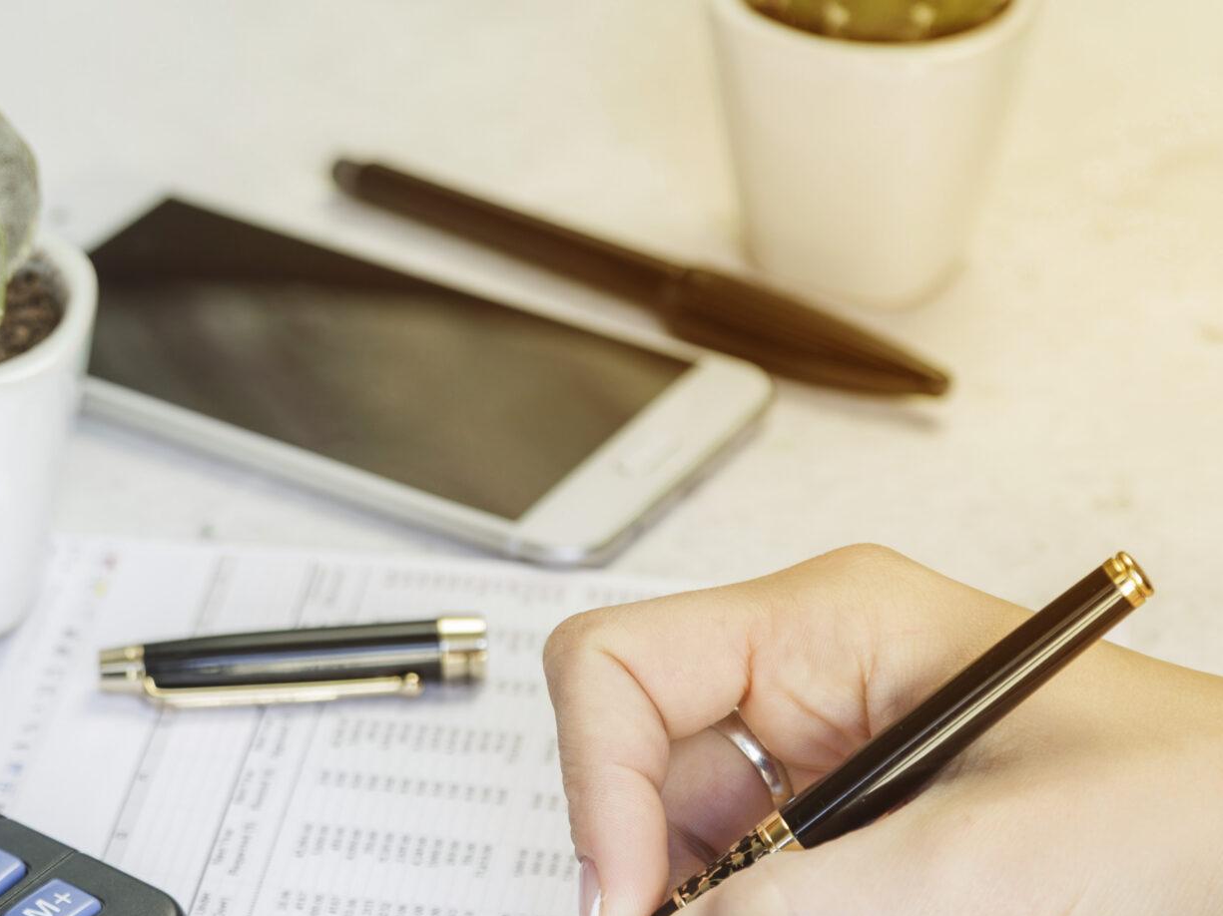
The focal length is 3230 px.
Comparing the white smartphone @ (404, 389) and the black and gold pen @ (852, 792), the smaller distance from the camera belongs to the black and gold pen.
